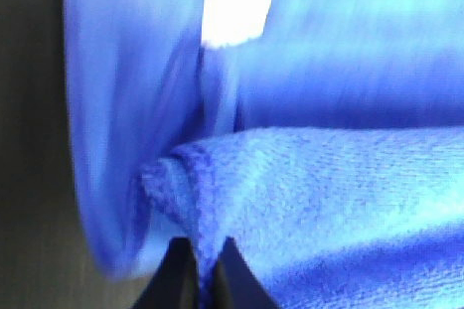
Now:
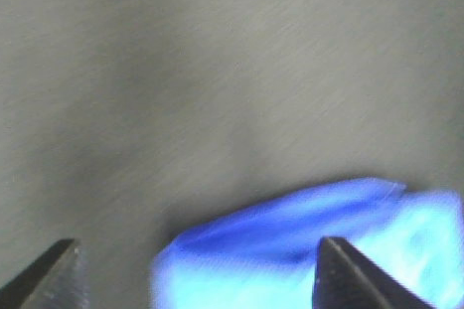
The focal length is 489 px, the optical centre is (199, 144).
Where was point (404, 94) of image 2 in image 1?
out of view
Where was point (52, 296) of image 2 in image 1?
on the gripper
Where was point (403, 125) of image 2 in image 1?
out of view
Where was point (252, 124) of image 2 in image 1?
out of view
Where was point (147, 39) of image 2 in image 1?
out of view
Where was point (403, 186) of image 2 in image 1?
out of view
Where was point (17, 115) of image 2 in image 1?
out of view
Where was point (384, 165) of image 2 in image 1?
out of view
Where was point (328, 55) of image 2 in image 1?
out of view
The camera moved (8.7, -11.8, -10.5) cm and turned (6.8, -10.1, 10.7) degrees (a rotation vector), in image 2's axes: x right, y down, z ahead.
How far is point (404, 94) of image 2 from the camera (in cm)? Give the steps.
Match in image 1: out of view, so can't triangulate
Depth: about 33.9 cm
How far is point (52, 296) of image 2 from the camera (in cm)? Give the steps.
Match in image 1: it moves with the camera, so can't triangulate
Depth: about 9.4 cm
